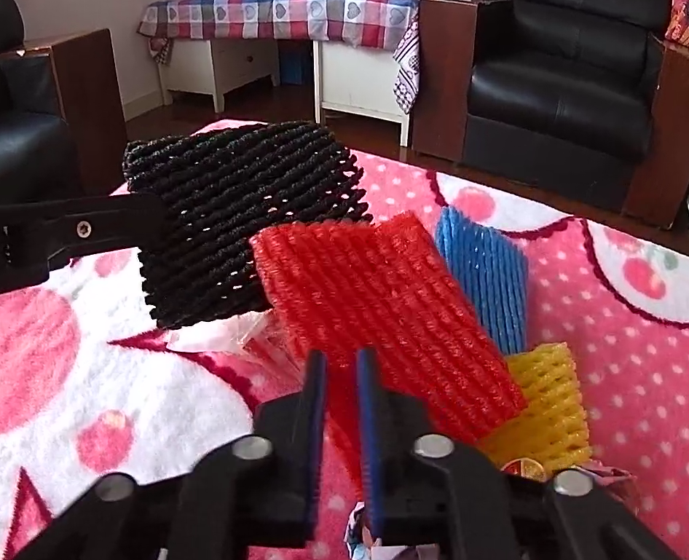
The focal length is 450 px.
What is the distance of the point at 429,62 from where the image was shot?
122.0cm

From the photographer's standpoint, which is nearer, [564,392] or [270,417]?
[270,417]

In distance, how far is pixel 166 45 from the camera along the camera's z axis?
5.602 ft

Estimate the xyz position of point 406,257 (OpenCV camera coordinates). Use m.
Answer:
(0.021, -0.008, 0.156)

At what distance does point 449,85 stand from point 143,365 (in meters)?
1.265

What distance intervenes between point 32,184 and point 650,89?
1674mm

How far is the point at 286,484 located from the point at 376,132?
164.2 cm

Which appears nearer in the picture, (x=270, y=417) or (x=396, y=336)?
(x=270, y=417)

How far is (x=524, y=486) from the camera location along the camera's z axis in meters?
0.073

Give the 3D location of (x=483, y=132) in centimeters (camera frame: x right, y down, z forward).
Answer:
(42.2, -44.0, 125.5)

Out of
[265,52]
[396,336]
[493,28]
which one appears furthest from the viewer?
[265,52]

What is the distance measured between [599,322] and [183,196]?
228 millimetres

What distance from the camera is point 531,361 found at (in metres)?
0.159

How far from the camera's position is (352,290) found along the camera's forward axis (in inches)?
5.63

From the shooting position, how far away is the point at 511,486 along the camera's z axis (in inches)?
2.88

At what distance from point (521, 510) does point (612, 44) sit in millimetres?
1676

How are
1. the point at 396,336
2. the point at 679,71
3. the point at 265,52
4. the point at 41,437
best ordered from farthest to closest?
the point at 265,52 → the point at 679,71 → the point at 41,437 → the point at 396,336

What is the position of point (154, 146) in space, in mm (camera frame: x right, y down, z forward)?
(-76, -52, 162)

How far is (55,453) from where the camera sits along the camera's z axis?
0.166m

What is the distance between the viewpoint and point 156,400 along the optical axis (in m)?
0.196

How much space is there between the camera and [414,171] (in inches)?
13.07

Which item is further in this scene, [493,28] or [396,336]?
[493,28]

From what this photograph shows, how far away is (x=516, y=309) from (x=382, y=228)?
0.083 m
